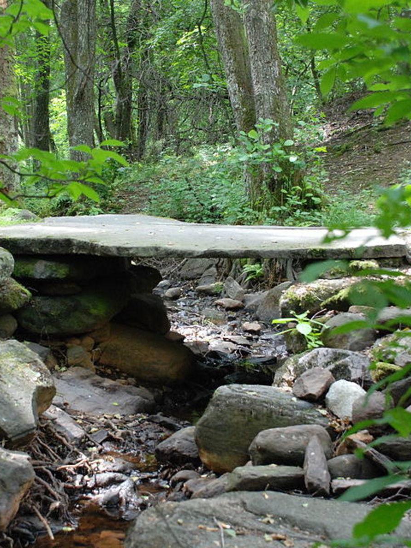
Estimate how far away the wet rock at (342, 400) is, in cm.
400.4
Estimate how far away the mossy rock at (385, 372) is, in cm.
384.0
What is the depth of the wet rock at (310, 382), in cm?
420.3
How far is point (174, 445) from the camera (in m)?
4.277
